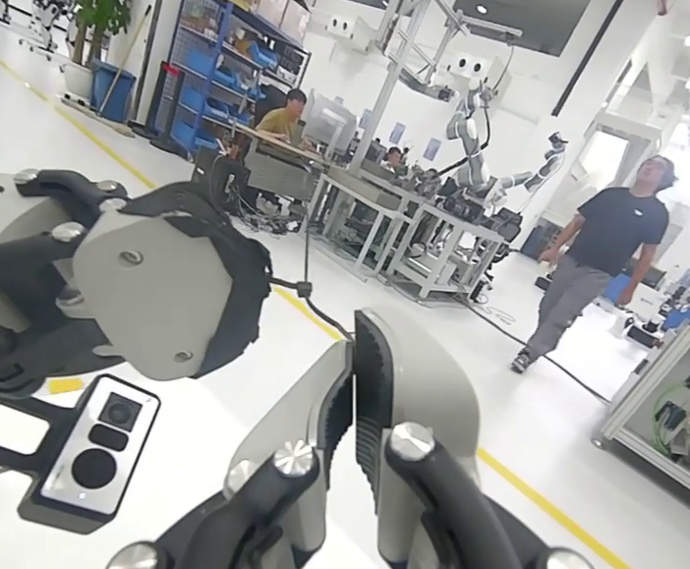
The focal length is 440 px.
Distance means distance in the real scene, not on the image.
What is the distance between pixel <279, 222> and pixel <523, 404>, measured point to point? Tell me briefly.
Pixel <279, 222> and pixel <523, 404> sit about 2.66 m from each other.
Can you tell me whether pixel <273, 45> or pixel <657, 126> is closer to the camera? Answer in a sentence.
In the comparison between pixel <273, 45> and pixel <657, 126>, the closer to the camera is pixel <273, 45>.
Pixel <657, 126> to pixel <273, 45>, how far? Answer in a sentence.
The direct distance between pixel <657, 126> and pixel <273, 45> works out to 5.30 m.
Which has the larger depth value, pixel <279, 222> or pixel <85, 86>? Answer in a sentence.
Of the pair pixel <279, 222> and pixel <85, 86>, the one farther out is pixel <85, 86>.
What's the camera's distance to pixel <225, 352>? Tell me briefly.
In camera coordinates, pixel <225, 352> has a depth of 0.15 m.
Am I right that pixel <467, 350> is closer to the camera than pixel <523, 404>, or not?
no
